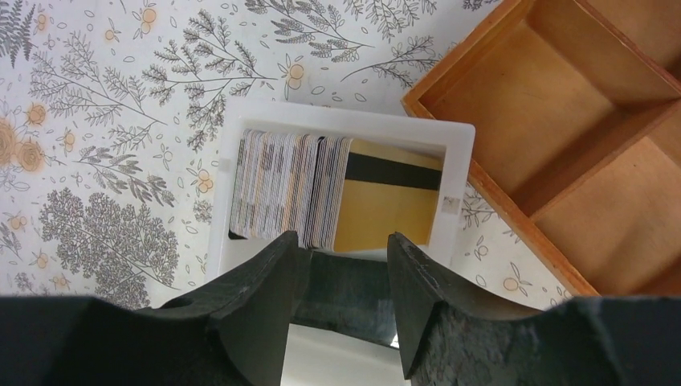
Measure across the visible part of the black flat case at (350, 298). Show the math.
Actual size ≈ 5.6 cm
Opposite edges: (342, 334), (361, 259)
Size in the image = √((361 - 342)² + (334 - 259)²) = 77 px
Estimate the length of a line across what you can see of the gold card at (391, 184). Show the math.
Actual size ≈ 4.9 cm
Opposite edges: (381, 248), (397, 147)
Size in the image = √((397 - 381)² + (248 - 147)²) = 102 px
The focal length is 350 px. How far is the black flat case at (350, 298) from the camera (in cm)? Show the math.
Depth = focal length · actual size / size in the image = 350 · 5.6 / 77 = 25.5 cm
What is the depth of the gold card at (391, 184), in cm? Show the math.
Depth = focal length · actual size / size in the image = 350 · 4.9 / 102 = 16.8 cm
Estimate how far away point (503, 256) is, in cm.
21.6
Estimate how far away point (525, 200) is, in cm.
20.1
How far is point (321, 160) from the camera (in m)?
0.158
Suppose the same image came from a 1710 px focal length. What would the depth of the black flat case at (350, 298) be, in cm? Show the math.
Depth = focal length · actual size / size in the image = 1710 · 5.6 / 77 = 124.4 cm
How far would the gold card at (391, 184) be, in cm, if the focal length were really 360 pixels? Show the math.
Depth = focal length · actual size / size in the image = 360 · 4.9 / 102 = 17.3 cm
